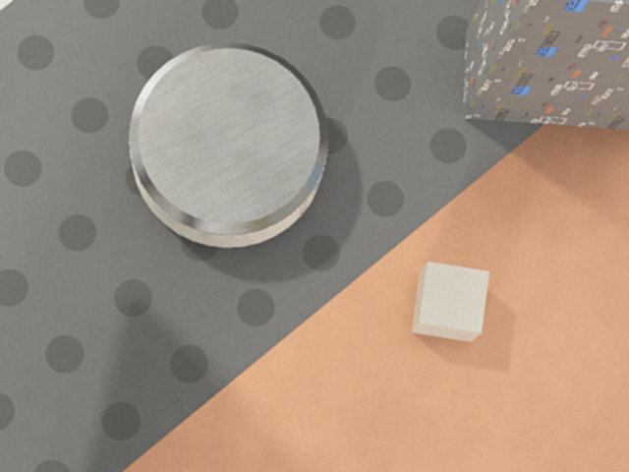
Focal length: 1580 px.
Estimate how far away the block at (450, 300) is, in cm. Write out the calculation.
Real size ≈ 3.2 cm
Opposite edges: (445, 336), (456, 266)
Size in the image = √((456 − 445)² + (336 − 266)²) = 71 px
Distance from the camera = focal length × real size ÷ size in the image = 1580 × 3.2 ÷ 71 = 71.2 cm
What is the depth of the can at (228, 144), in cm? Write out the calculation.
Real size ≈ 8.7 cm
Opposite edges: (222, 44), (236, 246)
Size in the image = √((236 − 222)² + (246 − 44)²) = 202 px
Distance from the camera = focal length × real size ÷ size in the image = 1580 × 8.7 ÷ 202 = 68.0 cm
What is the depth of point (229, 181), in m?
0.67
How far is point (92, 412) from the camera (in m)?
0.68
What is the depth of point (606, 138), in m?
0.72
